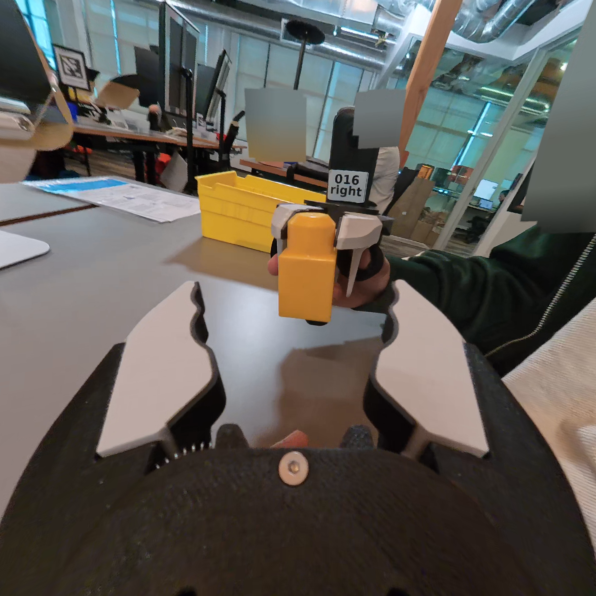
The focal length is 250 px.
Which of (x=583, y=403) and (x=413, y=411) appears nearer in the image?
(x=413, y=411)

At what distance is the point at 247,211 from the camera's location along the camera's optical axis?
17.05 inches

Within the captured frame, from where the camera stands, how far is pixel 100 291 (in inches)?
10.81

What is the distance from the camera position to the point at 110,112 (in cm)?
220.0

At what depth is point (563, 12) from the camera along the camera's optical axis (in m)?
2.456

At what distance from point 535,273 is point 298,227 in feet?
1.082

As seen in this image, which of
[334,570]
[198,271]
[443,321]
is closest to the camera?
[334,570]

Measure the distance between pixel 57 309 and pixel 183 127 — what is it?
3.947m

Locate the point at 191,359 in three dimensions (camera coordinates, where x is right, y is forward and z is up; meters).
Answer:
(-0.034, 0.079, -0.019)

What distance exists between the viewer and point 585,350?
210mm

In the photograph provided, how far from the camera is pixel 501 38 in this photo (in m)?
3.000

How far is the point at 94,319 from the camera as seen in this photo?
0.237m

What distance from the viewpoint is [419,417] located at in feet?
0.206

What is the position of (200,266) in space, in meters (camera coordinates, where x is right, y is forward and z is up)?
(-0.146, 0.374, 0.047)

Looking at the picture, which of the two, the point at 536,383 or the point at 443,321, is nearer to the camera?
the point at 443,321

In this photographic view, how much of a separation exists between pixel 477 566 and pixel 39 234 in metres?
0.509

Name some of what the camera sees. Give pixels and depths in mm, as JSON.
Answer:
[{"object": "grey table", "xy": [97, 274], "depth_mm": 300}]

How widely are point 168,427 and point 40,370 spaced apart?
0.201 meters
